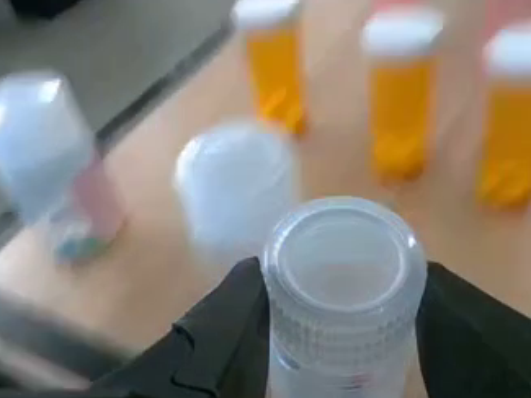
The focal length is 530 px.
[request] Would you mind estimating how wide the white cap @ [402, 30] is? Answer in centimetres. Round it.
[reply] About 3 centimetres.
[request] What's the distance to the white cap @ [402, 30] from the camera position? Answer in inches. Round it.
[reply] About 7 inches.
